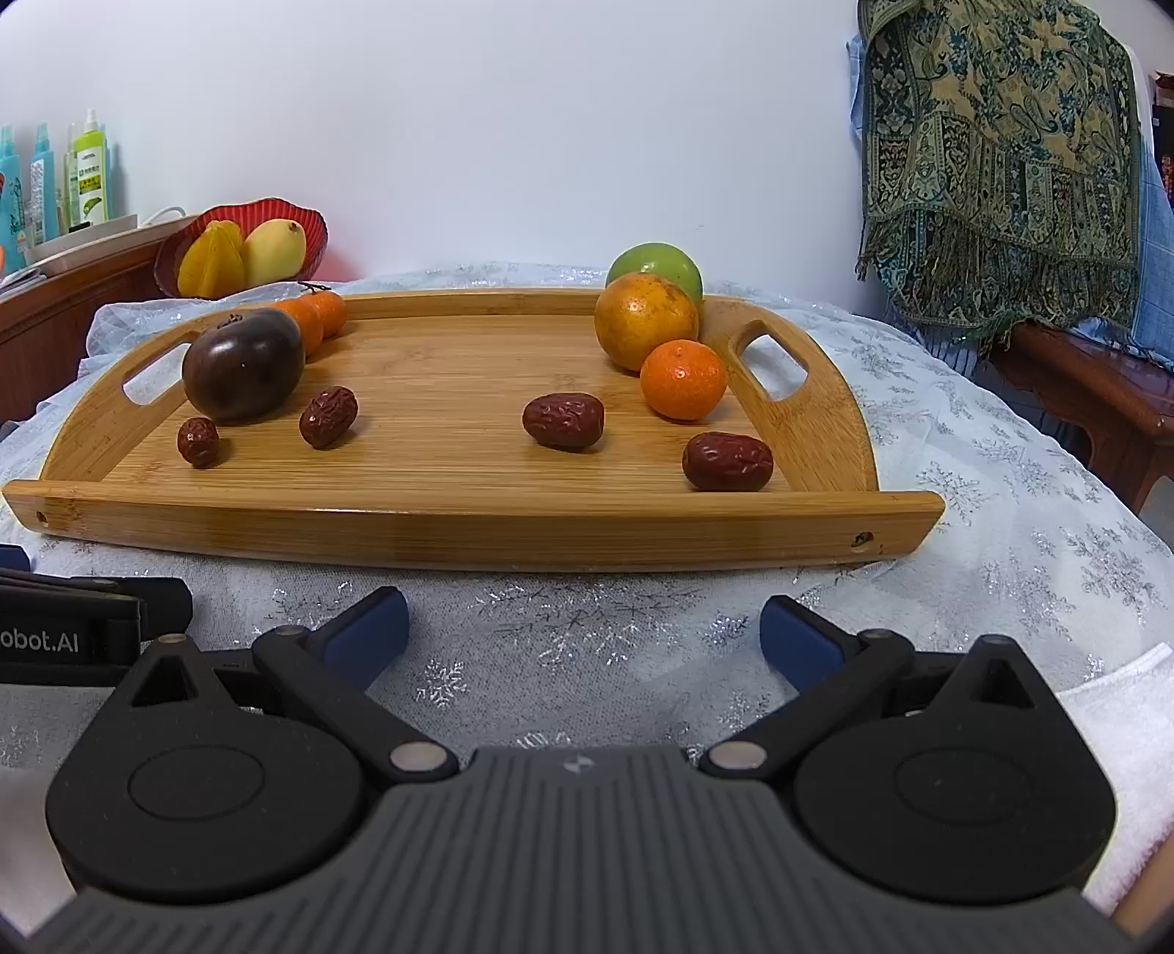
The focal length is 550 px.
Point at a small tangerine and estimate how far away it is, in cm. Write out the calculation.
Location: (683, 380)
Opposite edges: (645, 358), (718, 402)
Size in pixels = √((718 - 645)² + (402 - 358)²) = 85 px
Physical size ≈ 3.6 cm
Distance from the camera = focal length · physical size / size in pixels = 550 · 3.6 / 85 = 23.3 cm
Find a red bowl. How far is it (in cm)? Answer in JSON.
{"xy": [316, 221], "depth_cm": 54.8}
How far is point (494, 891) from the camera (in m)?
0.037
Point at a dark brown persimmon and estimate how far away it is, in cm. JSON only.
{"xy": [244, 365], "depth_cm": 20.4}
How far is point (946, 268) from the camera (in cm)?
51.6
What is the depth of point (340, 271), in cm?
66.0
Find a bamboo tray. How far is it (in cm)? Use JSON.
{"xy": [470, 525], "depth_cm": 14.6}
